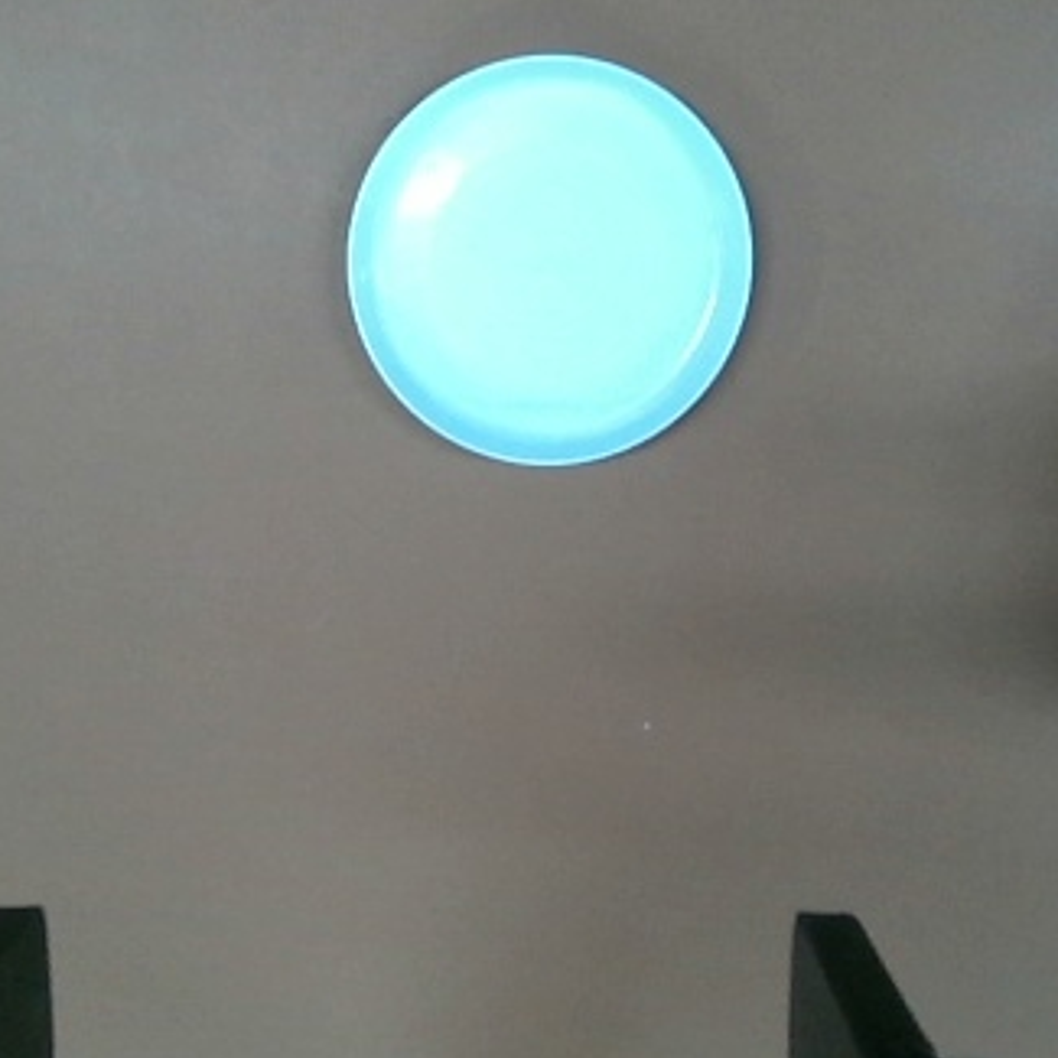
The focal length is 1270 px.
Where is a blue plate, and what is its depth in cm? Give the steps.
Position in the image: (548, 222)
Opposite edges: (550, 56), (550, 463)
Span in pixels = 463 - 56 = 407 px
True span ≈ 18.4 cm
Distance = focal length * true span / span in pixels = 1270 * 18.4 / 407 = 57.4 cm
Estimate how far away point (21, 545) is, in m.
0.63
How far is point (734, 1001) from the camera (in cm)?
66.2
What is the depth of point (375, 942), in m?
0.67
